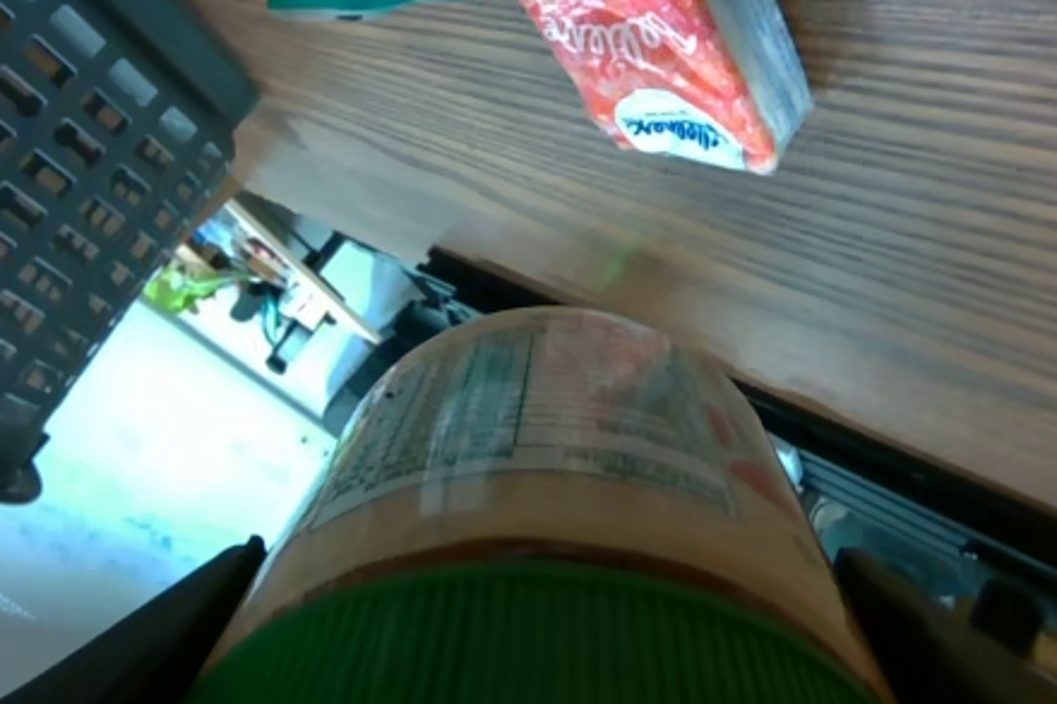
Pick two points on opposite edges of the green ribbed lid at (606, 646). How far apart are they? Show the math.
Real span ~ 4.9 cm
Opposite edges: (236, 646), (815, 646)
Span in pixels = 815 - 236 = 579 px
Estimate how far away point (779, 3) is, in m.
0.171
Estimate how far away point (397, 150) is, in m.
0.420
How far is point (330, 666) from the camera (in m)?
0.060
